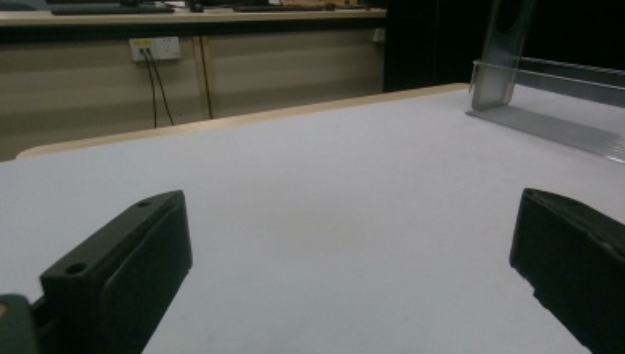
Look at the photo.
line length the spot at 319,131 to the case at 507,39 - 282 mm
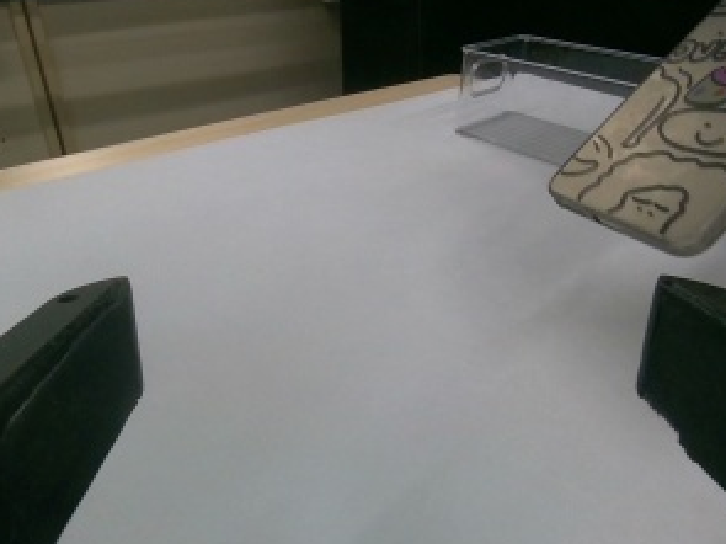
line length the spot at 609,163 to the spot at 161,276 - 222 mm
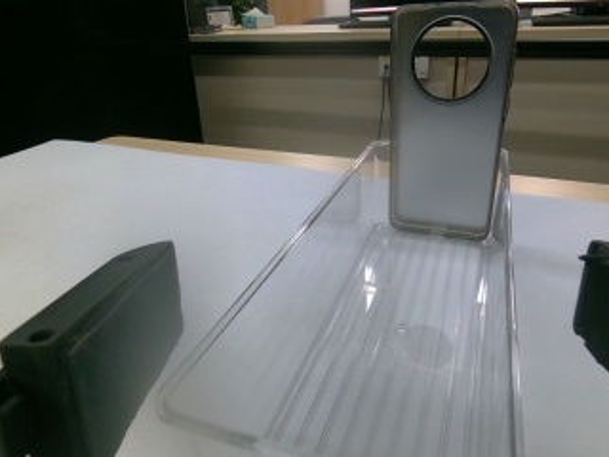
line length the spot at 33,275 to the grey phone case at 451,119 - 328 mm
